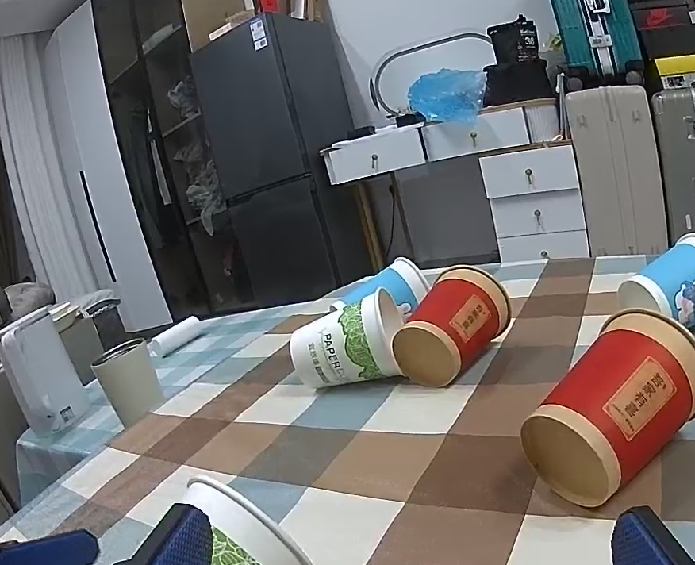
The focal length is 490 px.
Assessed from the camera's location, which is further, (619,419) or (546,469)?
(546,469)

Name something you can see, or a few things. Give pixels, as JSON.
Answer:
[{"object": "blue cup", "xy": [398, 282]}]

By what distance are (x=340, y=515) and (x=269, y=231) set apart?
2286mm

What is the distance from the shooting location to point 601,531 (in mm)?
175

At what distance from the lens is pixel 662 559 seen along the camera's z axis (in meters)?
0.07

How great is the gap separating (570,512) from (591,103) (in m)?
1.66

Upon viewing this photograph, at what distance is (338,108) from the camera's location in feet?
8.09

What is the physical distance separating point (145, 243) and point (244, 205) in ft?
4.43

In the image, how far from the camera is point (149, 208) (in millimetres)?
3279

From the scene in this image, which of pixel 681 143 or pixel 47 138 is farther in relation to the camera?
pixel 47 138

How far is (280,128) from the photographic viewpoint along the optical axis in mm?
2237

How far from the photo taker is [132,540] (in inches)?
10.38

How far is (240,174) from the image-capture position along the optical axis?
2.45 meters

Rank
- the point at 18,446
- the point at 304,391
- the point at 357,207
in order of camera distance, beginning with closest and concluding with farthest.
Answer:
the point at 304,391 < the point at 18,446 < the point at 357,207

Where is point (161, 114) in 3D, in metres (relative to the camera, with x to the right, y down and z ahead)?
(-1.212, -1.123, 2.880)

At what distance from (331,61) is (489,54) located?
0.85 m

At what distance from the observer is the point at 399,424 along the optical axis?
0.32 meters

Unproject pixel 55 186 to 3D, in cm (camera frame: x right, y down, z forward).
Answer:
(-232.6, -86.3, 334.9)
